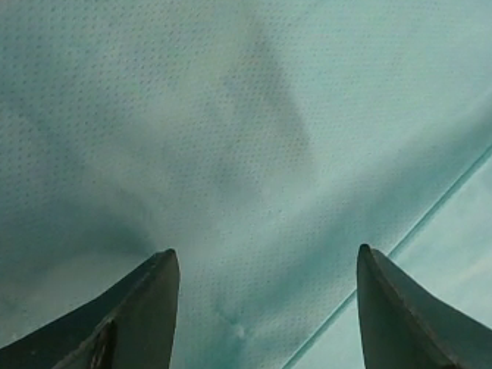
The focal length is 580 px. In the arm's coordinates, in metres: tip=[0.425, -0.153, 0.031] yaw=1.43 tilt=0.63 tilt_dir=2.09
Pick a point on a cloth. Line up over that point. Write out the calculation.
Cloth: at (435, 50)
Where the gripper would land: (227, 222)
Gap right in the picture: about 0.073 m
Gap up in the picture: about 0.039 m
Picture right, in the arm's axes = (cos(yaw), sin(yaw)) = (cos(1.43), sin(1.43)) = (0.140, 0.990)
Picture up, in the arm's axes = (-sin(yaw), cos(yaw)) = (-0.990, 0.140)
Move = gap right * picture right + gap up * picture up = 0.073 * (0.140, 0.990) + 0.039 * (-0.990, 0.140) = (-0.028, 0.078) m
Target = tip + move = (0.425, -0.153) + (-0.028, 0.078) = (0.397, -0.075) m
Length of the move = sqrt((-0.028)^2 + 0.078^2) = 0.083 m
Lined up to begin with (within 0.02 m)? 0.083 >= 0.02, so no
